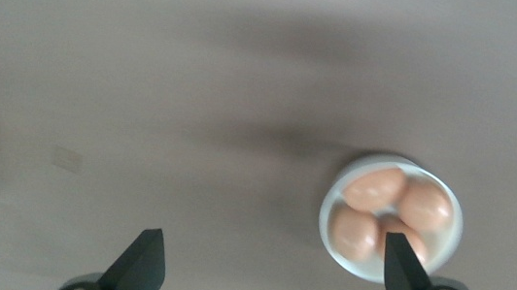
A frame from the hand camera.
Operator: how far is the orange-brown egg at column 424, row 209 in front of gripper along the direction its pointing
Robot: Still 15.0 centimetres.
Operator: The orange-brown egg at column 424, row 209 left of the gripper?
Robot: no
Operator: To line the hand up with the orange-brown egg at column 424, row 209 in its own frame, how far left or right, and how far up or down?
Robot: It's 11.6 centimetres to the right and 4.7 centimetres down.
